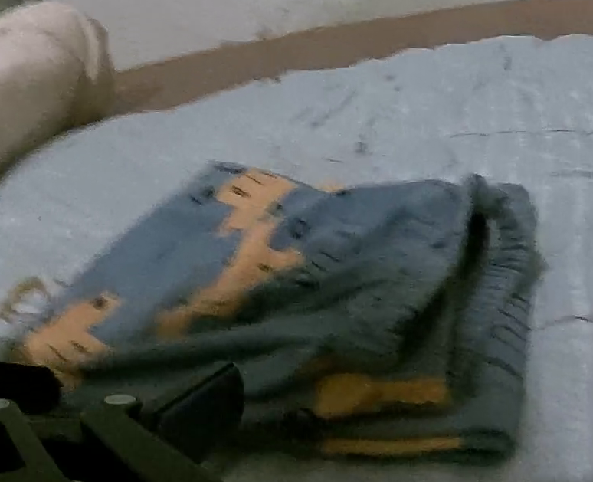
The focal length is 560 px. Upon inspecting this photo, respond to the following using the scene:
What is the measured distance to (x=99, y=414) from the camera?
0.090 meters

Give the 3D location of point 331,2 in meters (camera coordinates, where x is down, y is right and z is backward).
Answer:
(-0.643, 0.073, -1.464)

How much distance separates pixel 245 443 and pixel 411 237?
98 millimetres

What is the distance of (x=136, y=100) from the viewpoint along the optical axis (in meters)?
1.264

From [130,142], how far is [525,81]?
461 mm

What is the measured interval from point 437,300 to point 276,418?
2.61 inches

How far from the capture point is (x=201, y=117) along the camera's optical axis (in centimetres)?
68.2

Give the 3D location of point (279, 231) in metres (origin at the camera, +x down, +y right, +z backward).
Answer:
(-0.004, -0.008, -0.272)

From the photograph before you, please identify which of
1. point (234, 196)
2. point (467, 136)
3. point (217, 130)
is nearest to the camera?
point (234, 196)

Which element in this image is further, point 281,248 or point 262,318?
point 281,248

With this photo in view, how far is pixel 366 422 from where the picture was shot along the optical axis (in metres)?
0.167

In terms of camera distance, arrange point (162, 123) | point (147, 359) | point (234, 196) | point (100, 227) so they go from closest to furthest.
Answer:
point (147, 359), point (234, 196), point (100, 227), point (162, 123)

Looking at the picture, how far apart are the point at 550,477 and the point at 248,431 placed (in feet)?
0.321

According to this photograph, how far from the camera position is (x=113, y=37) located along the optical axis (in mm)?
1794

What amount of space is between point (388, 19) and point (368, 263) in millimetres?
1278

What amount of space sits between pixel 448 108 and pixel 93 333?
32.8 centimetres

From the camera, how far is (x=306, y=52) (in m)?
1.203

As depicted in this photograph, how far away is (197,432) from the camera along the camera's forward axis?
116mm

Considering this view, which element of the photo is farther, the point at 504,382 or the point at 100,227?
the point at 100,227

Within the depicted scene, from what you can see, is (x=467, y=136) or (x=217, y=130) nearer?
(x=467, y=136)

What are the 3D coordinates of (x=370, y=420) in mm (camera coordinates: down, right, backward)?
(54, 21, -167)

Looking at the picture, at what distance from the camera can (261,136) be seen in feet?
1.776

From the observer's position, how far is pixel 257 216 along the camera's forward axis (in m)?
0.305
